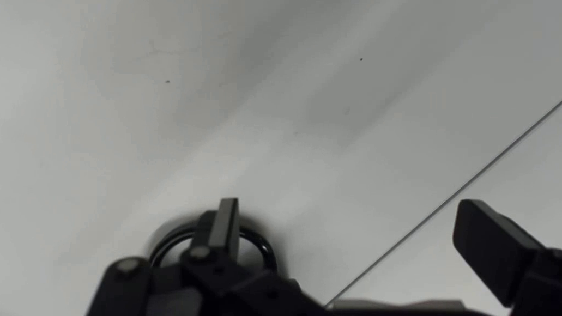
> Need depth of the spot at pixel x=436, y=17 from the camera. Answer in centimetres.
approximately 22.8 centimetres
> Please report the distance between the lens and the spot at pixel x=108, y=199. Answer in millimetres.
approximately 230 millimetres
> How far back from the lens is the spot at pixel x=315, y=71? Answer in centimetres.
approximately 22.6 centimetres
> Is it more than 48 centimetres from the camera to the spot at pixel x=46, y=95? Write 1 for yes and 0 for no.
0
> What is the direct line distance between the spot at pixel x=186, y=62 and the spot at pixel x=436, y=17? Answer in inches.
approximately 5.5 inches
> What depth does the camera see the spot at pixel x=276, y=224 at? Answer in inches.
approximately 10.1 inches
